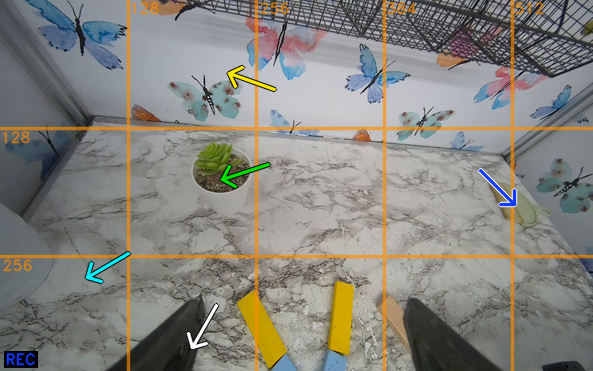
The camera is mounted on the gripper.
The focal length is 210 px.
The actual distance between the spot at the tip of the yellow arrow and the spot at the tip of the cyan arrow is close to 0.399 meters.
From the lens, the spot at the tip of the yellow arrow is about 0.428 meters away.
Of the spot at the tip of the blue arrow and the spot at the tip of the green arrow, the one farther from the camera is the spot at the tip of the blue arrow.
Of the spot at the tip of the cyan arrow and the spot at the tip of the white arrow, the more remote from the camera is the spot at the tip of the cyan arrow.
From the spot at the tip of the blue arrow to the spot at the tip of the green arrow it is 0.702 meters.
